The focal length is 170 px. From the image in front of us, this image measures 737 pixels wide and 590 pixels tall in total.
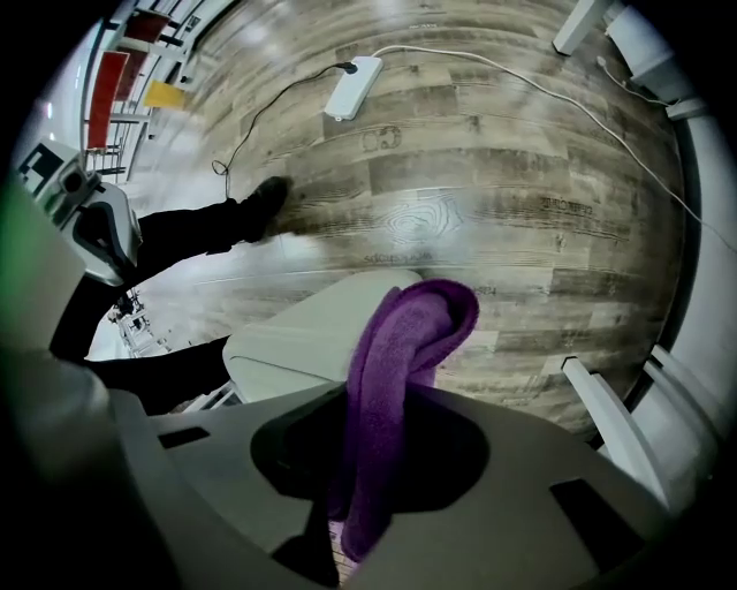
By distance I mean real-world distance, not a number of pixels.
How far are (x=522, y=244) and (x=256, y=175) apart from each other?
2.904 ft

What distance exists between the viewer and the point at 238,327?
33.55 inches

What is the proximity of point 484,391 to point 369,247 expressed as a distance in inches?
25.84

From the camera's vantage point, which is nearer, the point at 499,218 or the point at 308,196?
the point at 499,218

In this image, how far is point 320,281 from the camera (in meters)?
0.57

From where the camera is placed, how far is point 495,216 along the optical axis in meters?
0.36

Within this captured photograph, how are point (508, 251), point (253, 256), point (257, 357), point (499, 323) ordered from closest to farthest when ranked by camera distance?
point (257, 357), point (508, 251), point (499, 323), point (253, 256)

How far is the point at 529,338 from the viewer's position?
1.404ft

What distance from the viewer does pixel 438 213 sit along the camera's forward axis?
0.40m

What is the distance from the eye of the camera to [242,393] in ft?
0.64

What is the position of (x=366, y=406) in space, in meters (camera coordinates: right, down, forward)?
(-0.002, 0.053, 0.077)

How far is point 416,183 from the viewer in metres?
0.39

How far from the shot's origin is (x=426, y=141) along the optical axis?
0.34 metres

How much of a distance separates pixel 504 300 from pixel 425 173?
399 mm

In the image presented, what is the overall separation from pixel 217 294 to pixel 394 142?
112.9 cm

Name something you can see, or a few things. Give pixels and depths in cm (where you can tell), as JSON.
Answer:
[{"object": "purple cloth", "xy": [403, 335], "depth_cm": 9.3}, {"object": "white power strip", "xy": [354, 87]}]

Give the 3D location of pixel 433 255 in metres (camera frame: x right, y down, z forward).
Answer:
(0.164, -0.110, 0.438)

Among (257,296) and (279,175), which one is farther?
(257,296)
